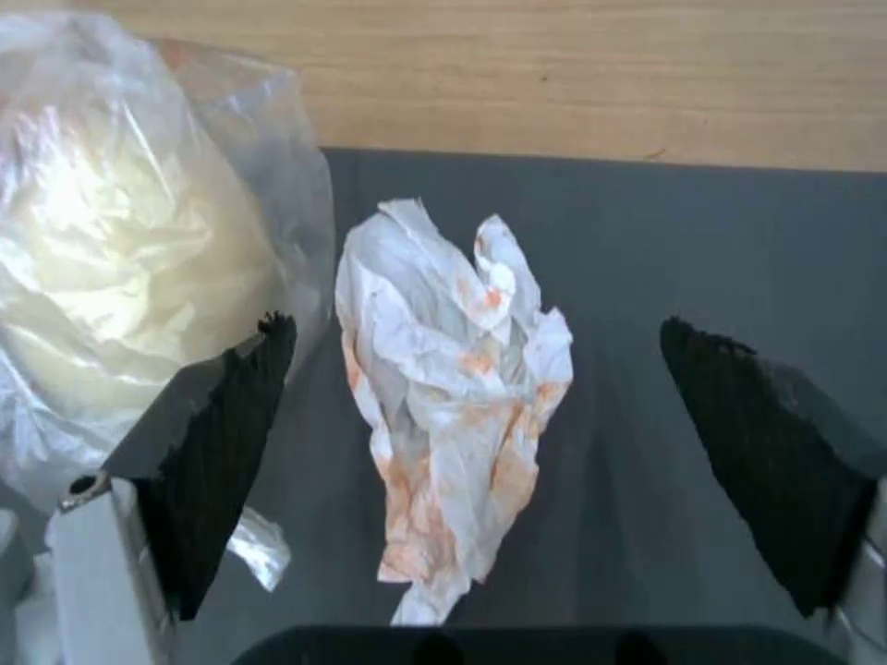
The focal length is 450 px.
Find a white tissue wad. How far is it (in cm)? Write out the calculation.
Position in the image: (460, 366)
Opposite edges: (366, 420), (567, 388)
Size in pixels = √((567 - 366)² + (420 - 388)²) = 204 px
Physical size ≈ 6.0 cm
Distance = focal length · physical size / size in pixels = 450 · 6.0 / 204 = 13.2 cm
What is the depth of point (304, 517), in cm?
13.6
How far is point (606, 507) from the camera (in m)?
0.136
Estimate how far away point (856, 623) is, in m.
0.069
